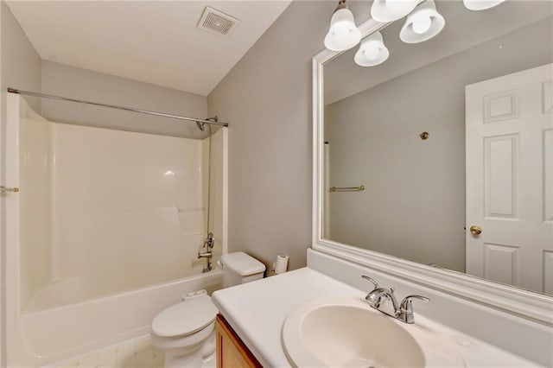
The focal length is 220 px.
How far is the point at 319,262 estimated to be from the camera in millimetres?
1058

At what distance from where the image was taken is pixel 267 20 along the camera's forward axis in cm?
149

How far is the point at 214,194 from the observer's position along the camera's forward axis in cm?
236

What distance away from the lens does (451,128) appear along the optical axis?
72 cm

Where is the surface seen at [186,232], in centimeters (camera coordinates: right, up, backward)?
(-104, -56, -250)

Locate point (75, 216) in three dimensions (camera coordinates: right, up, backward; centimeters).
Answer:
(-187, -30, -203)

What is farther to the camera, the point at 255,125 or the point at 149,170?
the point at 149,170

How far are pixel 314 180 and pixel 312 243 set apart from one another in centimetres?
33

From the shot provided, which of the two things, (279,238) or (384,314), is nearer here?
(384,314)

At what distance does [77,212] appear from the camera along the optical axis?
6.68 ft

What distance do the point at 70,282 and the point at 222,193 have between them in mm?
1504

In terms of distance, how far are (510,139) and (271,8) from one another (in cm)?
144

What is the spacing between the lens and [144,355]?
1.52 metres

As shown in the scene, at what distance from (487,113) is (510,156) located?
14cm

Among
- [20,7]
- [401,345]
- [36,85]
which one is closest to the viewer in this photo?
[401,345]

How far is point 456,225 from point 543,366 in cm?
35

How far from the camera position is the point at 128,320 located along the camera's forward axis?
1.61m

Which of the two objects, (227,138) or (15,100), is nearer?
(15,100)

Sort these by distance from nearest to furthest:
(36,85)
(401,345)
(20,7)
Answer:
(401,345) → (20,7) → (36,85)

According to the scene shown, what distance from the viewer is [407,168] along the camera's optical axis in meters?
0.85

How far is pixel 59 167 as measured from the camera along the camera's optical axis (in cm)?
198

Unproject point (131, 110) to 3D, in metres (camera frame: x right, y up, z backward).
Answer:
(-1.22, 0.62, -1.83)

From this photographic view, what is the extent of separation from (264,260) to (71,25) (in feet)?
7.11
